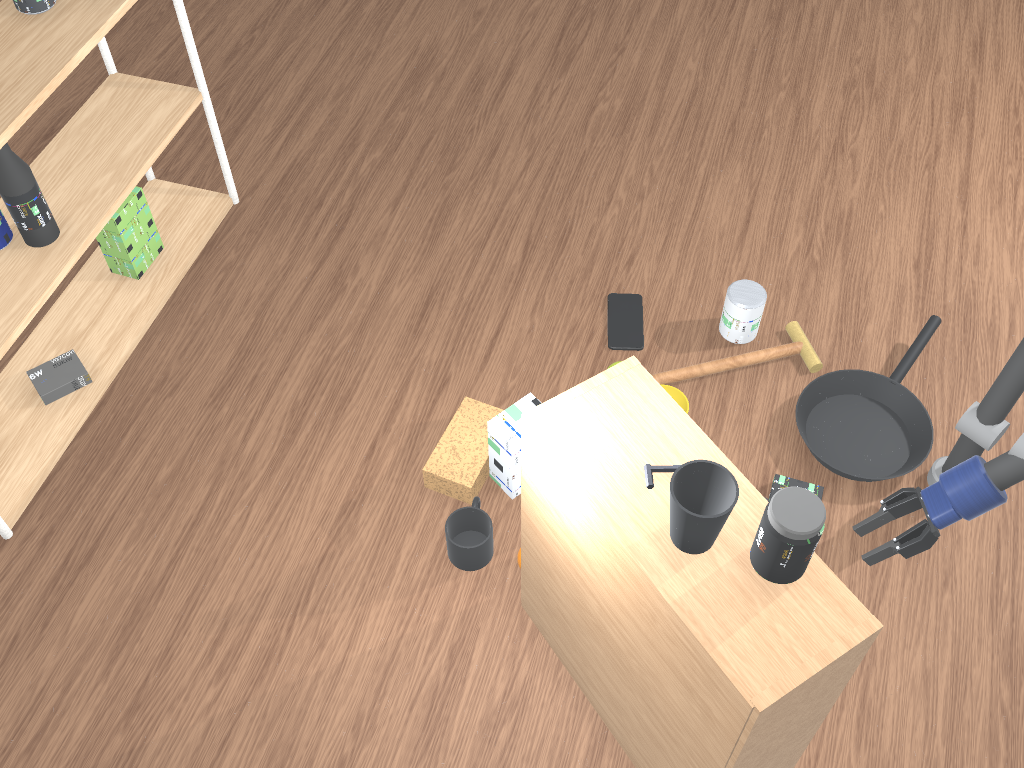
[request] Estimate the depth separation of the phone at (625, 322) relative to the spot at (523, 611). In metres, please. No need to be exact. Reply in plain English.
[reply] by 0.4 m
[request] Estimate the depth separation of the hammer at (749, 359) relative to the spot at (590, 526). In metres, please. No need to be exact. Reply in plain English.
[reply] by 0.7 m
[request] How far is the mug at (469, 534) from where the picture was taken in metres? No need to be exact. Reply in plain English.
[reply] 1.8 m or so.
